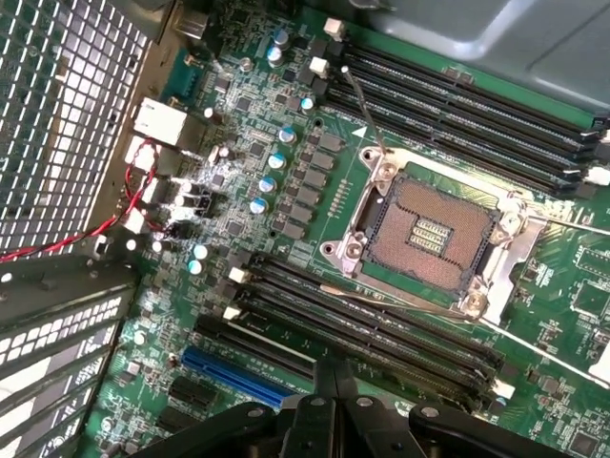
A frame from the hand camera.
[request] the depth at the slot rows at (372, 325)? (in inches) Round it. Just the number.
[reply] 8
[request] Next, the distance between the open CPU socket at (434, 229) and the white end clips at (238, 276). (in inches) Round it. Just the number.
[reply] 4
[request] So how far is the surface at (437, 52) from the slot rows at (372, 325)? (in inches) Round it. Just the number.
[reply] 6
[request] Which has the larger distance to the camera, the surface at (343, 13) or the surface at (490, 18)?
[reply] surface at (343, 13)
